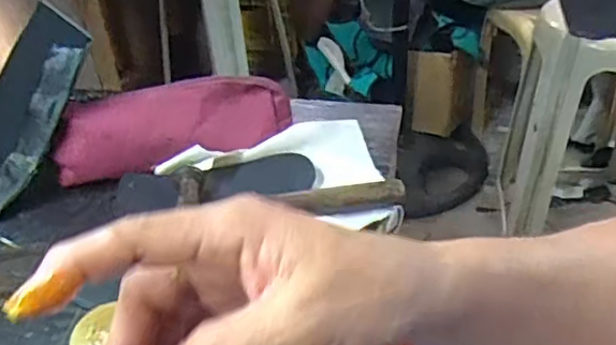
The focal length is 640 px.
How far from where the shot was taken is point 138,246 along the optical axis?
0.753 ft

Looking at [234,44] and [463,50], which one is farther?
[234,44]

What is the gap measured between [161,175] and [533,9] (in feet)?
3.92

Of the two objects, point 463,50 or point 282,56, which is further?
point 282,56

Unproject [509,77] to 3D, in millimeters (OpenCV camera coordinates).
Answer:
(567, -268, 1809)

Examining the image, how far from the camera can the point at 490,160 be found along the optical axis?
1827 millimetres

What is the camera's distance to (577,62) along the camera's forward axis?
1178mm

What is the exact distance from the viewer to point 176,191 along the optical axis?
54.5 centimetres

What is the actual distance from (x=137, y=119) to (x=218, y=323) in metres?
0.38

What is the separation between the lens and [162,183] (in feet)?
1.81

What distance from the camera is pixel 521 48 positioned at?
5.477 feet

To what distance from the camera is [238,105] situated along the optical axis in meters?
0.59

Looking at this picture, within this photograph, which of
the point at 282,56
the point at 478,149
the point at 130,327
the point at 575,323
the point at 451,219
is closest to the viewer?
the point at 130,327

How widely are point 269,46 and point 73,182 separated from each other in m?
1.83

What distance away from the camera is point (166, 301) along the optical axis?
25.6 cm

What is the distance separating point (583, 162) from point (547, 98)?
572 mm

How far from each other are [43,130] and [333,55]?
1.24 meters

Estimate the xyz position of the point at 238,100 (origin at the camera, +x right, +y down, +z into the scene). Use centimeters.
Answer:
(-6.4, -6.7, 59.2)

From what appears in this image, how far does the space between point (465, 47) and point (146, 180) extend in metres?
1.33

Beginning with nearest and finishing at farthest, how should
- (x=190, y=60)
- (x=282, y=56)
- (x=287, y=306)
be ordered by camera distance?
1. (x=287, y=306)
2. (x=190, y=60)
3. (x=282, y=56)

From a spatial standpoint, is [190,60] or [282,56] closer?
[190,60]

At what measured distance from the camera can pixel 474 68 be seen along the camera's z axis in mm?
1755

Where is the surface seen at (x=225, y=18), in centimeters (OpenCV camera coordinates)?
(-23.3, -43.7, 182.3)
